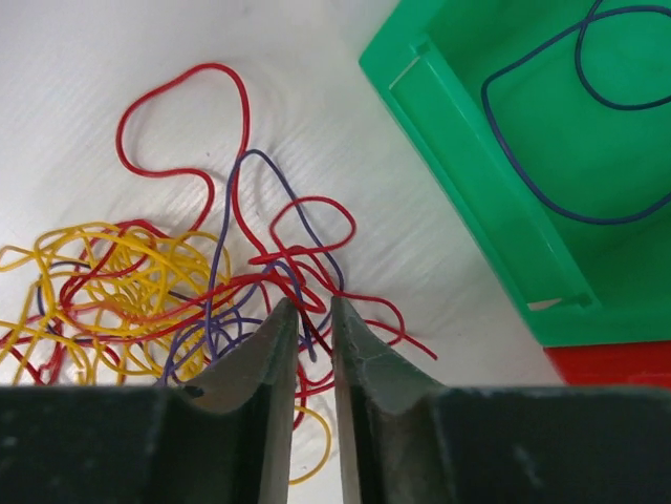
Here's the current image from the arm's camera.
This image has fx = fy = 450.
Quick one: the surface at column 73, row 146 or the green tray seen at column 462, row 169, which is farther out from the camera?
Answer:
The surface at column 73, row 146
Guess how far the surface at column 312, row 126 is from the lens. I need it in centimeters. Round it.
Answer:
19 centimeters
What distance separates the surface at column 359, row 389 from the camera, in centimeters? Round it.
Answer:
7 centimeters
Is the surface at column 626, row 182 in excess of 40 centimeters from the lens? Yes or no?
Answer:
No
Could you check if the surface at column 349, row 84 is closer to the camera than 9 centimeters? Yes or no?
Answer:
No
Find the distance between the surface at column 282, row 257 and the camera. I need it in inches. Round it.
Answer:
8 inches
